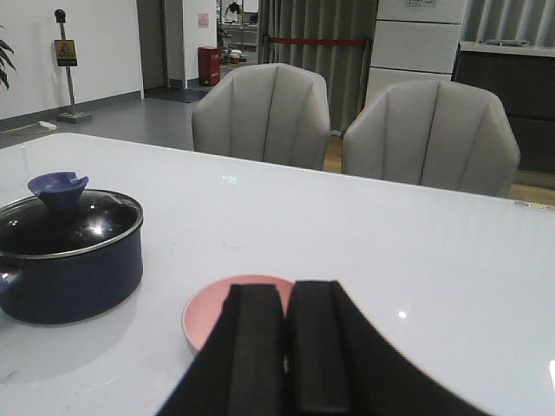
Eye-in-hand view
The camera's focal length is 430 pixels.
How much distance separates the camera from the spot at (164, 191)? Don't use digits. eight hundred twenty-seven millimetres
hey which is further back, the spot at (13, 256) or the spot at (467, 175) the spot at (467, 175)
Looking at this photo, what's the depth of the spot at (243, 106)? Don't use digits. one thousand four hundred eighty-two millimetres
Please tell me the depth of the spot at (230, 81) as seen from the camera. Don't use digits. one thousand four hundred seventy-nine millimetres
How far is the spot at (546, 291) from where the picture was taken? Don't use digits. five hundred seventy-six millimetres
